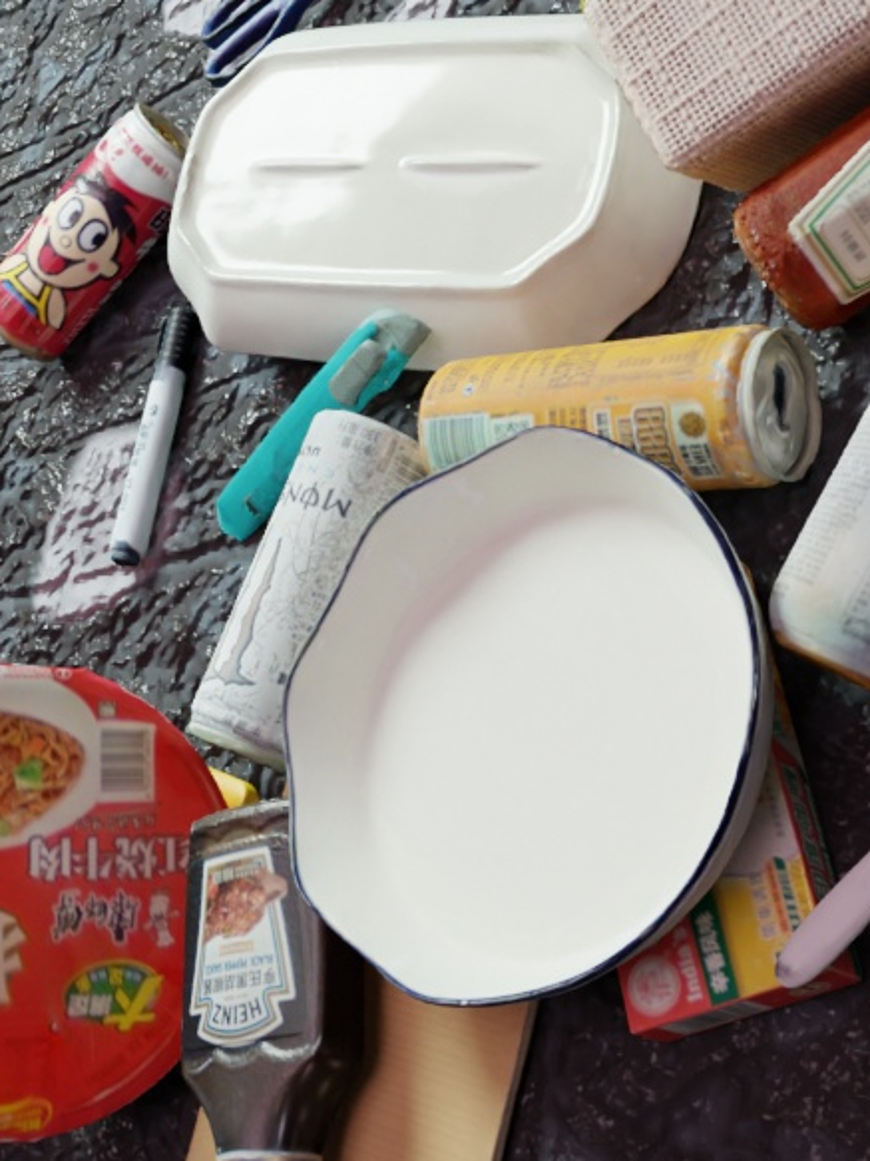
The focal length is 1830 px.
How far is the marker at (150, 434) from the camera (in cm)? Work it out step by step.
Edge pixels: (186, 304), (124, 566)
True size across the view ≈ 13.1 cm
Size in pixels = √((186 - 124)² + (566 - 304)²) = 269 px
Depth = focal length × true size / size in pixels = 1830 × 13.1 / 269 = 89.1 cm
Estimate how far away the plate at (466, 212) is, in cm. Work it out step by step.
Edge pixels: (169, 219), (702, 185)
True size across the view ≈ 23.0 cm
Size in pixels = √((702 - 169)² + (219 - 185)²) = 534 px
Depth = focal length × true size / size in pixels = 1830 × 23.0 / 534 = 78.8 cm
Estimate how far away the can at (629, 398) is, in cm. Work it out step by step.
Edge pixels: (417, 433), (819, 400)
True size across the view ≈ 15.2 cm
Size in pixels = √((819 - 417)² + (433 - 400)²) = 403 px
Depth = focal length × true size / size in pixels = 1830 × 15.2 / 403 = 69.0 cm
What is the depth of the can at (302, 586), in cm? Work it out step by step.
Edge pixels: (380, 421), (219, 746)
True size across the view ≈ 14.9 cm
Size in pixels = √((380 - 219)² + (746 - 421)²) = 363 px
Depth = focal length × true size / size in pixels = 1830 × 14.9 / 363 = 75.1 cm
